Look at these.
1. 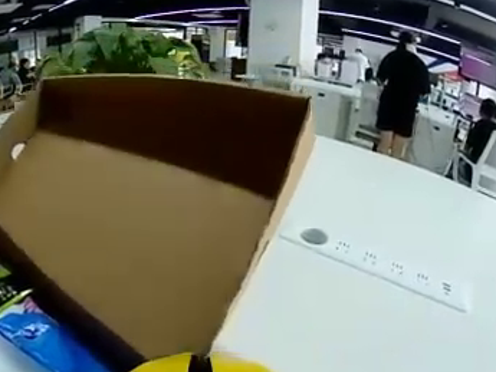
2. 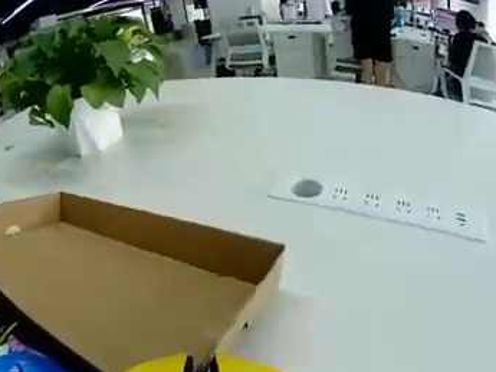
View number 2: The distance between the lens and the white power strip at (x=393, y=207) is 0.35 m.
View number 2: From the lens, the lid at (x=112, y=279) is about 0.23 m away.
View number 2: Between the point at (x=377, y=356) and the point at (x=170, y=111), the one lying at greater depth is the point at (x=170, y=111).
